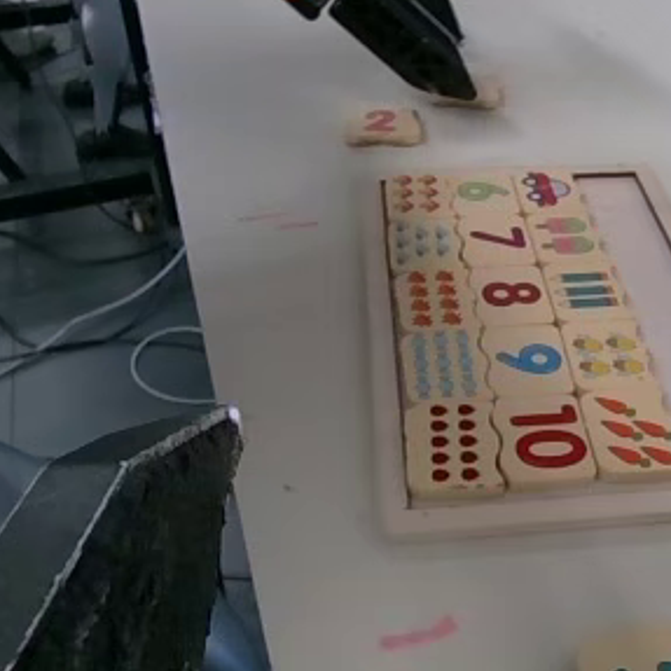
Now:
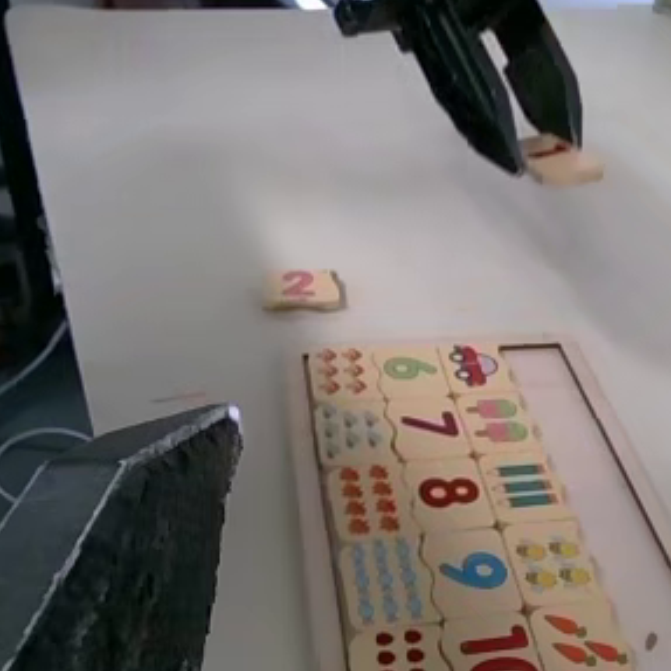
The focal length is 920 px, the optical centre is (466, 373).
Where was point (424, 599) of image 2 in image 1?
[479, 380]
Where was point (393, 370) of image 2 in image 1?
[467, 193]
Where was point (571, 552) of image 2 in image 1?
[628, 347]
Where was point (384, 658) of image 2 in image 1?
[437, 425]
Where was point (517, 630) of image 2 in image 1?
[567, 408]
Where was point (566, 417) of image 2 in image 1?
[636, 235]
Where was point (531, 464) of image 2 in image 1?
[595, 272]
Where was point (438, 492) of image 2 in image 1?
[501, 293]
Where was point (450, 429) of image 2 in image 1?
[517, 241]
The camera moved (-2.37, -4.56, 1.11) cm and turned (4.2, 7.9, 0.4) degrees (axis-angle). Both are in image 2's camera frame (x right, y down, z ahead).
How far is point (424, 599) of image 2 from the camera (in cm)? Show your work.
In image 1: (479, 380)
Lens distortion: small
Without the rotation = (479, 380) rotated by (-4.2, -7.9, -0.4) degrees = (352, 448)
Disparity in y = 448 - 599 = -151 px
Pixels from centre = 448 - 373 = 75 px
Depth = (focal length · move down - pixels from centre · move ahead) / disparity = (920 · (-4.56) - 75 · 1.11) / (-151) = (-4195.2 - 83.25) / (-151) = -4278.45 / (-151) = 28.3 cm
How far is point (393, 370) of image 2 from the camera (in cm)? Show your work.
In image 1: (467, 193)
Lens distortion: small
Without the rotation = (467, 193) rotated by (-4.2, -7.9, -0.4) degrees = (339, 261)
Disparity in y = 261 - 370 = -109 px
Pixels from centre = 261 - 373 = -112 px
Depth = (focal length · move down - pixels from centre · move ahead) / disparity = (920 · (-4.56) - (-112) · 1.11) / (-109) = (-4195.2 - (-124.32)) / (-109) = -4070.88 / (-109) = 37.3 cm
